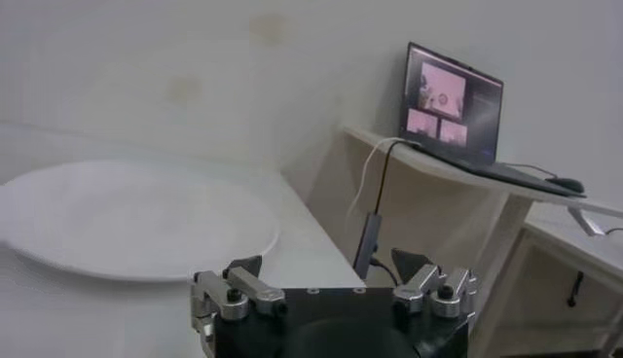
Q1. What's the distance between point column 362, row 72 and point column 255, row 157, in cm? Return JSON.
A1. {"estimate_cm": 35}

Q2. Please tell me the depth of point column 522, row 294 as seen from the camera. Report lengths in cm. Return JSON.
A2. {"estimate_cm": 140}

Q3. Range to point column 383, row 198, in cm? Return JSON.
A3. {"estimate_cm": 93}

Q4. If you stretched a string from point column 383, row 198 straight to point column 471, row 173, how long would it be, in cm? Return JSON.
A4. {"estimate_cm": 37}

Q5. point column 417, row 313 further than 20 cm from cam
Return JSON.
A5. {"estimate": false}

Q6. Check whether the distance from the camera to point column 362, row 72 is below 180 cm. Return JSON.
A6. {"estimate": true}

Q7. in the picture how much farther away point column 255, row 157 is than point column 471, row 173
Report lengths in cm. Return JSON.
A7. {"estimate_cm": 22}

